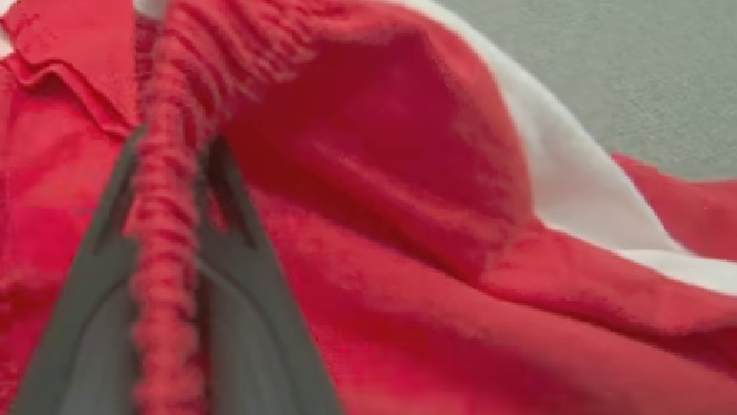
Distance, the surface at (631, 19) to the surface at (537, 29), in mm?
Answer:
74 millimeters
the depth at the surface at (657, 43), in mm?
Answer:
383 millimeters
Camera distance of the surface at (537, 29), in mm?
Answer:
350 millimeters
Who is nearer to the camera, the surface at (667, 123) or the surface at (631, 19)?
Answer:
the surface at (667, 123)
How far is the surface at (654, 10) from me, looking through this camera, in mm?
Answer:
419 millimeters
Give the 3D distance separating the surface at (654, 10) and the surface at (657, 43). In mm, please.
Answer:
46 millimeters
